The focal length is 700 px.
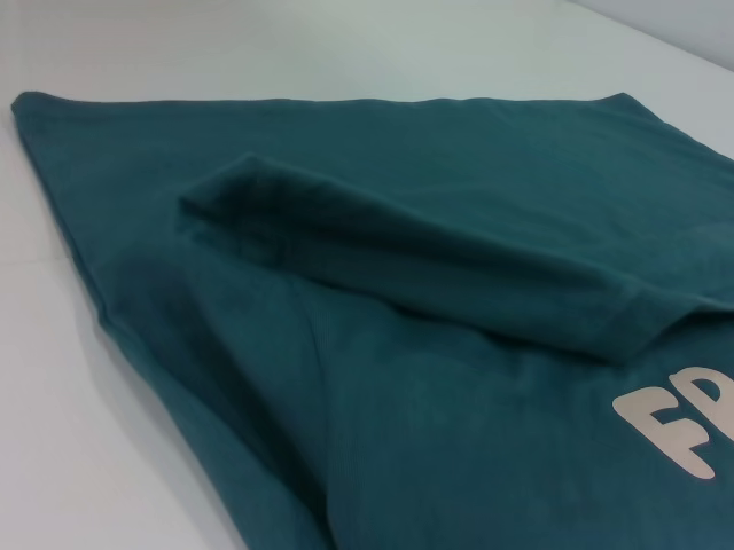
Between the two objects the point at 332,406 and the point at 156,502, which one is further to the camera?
the point at 332,406

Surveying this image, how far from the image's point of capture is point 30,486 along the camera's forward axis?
219 mm

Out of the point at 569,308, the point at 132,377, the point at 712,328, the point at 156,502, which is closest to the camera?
the point at 156,502

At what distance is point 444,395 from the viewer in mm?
281

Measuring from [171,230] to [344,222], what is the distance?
9.7 centimetres

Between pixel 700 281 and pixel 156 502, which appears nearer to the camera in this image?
pixel 156 502

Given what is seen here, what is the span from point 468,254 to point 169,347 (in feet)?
0.438

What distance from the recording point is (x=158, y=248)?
335 millimetres

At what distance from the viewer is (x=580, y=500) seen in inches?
9.77

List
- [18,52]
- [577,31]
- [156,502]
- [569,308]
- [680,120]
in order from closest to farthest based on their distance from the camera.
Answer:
[156,502] < [569,308] < [18,52] < [680,120] < [577,31]

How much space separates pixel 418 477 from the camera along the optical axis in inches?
9.55

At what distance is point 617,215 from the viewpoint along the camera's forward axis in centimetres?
46.0

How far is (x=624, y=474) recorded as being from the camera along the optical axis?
0.861ft

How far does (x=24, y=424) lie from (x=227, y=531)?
0.080 meters

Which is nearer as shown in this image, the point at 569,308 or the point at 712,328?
the point at 569,308

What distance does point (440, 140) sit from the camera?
51.8cm

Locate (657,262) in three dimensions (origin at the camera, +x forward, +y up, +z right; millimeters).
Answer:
(412, 10, 174)

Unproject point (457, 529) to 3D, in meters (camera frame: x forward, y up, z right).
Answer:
(0.227, -0.081, 0.031)

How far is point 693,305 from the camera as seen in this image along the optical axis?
0.340 m

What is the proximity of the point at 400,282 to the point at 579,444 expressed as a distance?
0.338 ft

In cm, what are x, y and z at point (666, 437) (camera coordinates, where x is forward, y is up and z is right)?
(28.5, -6.4, 12.4)

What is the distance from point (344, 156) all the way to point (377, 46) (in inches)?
11.30

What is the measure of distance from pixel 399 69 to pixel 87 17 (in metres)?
0.279
